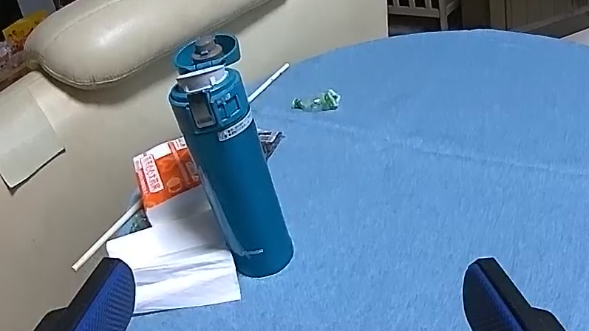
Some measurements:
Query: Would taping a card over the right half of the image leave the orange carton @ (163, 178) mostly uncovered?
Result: yes
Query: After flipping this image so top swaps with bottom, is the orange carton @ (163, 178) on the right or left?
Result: left
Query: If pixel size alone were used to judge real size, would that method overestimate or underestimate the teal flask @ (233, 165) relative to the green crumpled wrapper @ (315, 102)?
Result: overestimate
